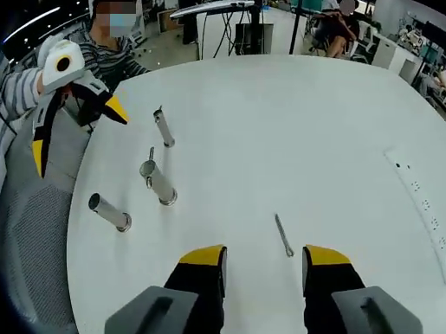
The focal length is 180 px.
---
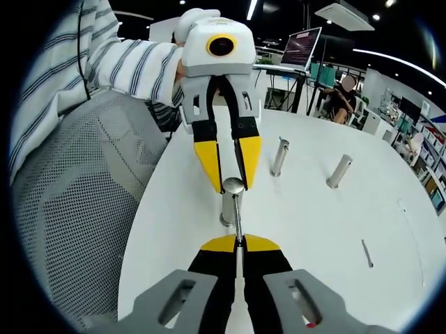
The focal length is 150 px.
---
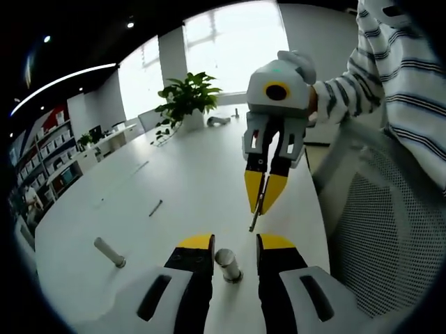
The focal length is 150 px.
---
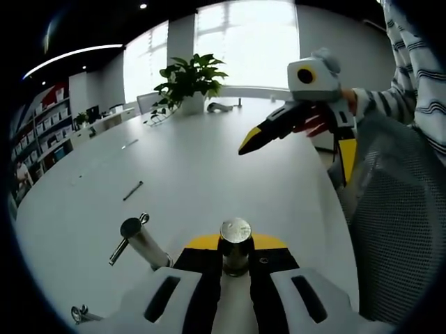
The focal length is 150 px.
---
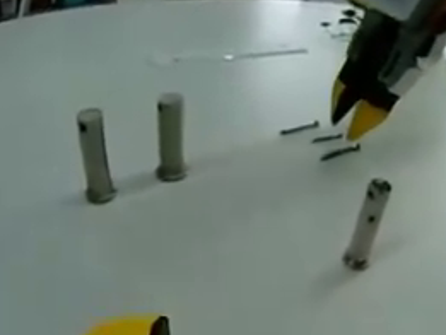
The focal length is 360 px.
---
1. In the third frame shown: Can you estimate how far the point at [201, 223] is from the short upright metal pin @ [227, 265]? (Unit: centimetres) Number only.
13.6
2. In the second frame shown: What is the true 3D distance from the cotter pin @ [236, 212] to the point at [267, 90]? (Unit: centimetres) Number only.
208.5
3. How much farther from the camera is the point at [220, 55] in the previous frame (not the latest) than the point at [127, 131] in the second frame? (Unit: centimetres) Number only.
168.3
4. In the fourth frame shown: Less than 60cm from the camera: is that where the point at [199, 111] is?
no
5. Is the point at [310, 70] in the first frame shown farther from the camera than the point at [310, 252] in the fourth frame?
yes
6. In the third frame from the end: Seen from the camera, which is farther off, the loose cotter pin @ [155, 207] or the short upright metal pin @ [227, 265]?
loose cotter pin
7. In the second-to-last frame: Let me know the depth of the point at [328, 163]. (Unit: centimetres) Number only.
181.5
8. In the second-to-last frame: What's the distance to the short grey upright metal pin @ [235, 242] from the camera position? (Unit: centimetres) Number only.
7.9
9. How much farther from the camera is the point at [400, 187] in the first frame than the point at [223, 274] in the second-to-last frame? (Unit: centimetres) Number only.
7.8
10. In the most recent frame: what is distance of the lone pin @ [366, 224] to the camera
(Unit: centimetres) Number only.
19.4
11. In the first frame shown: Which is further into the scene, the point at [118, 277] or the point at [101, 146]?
point at [101, 146]
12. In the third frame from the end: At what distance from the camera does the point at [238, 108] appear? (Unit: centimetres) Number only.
147.2
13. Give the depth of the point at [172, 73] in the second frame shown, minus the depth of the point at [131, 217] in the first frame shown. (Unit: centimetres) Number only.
-4.4
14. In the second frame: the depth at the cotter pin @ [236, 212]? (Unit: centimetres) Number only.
12.7
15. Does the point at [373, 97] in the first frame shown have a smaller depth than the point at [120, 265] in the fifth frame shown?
no
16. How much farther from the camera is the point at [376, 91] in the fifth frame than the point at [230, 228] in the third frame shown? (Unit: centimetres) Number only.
6.5
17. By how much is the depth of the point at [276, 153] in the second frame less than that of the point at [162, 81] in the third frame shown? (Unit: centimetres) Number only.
206.4
